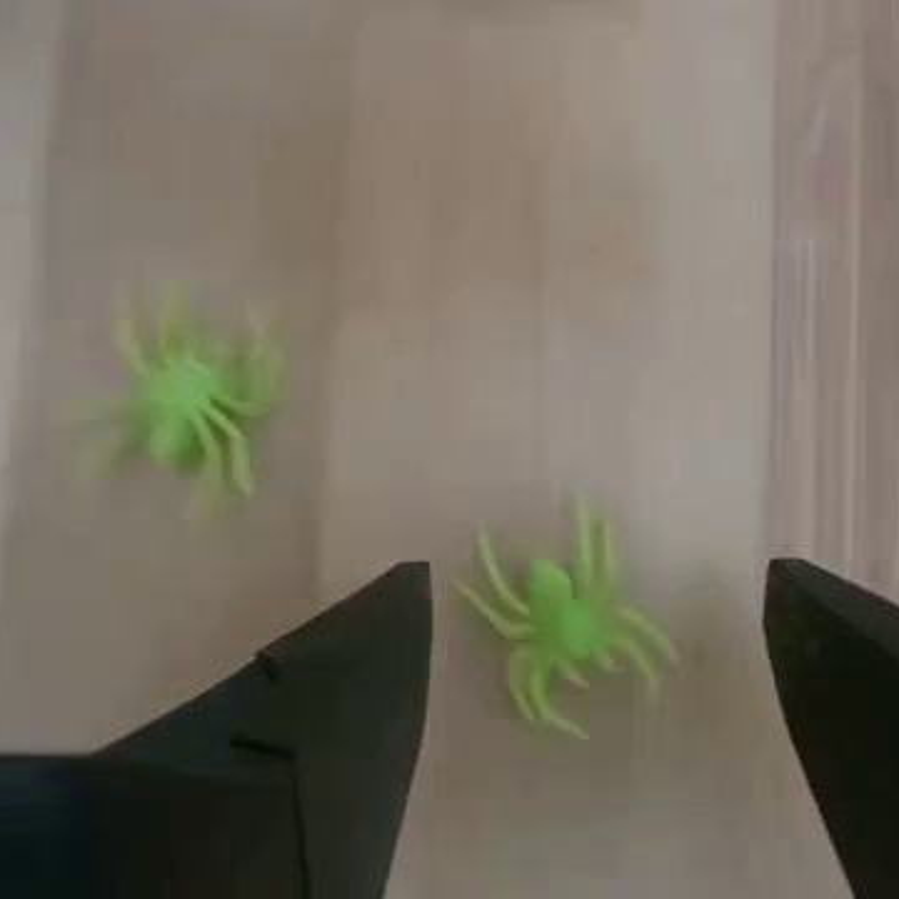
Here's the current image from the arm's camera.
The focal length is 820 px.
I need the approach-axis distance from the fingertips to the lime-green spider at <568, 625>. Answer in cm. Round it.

About 2 centimeters along the axis.

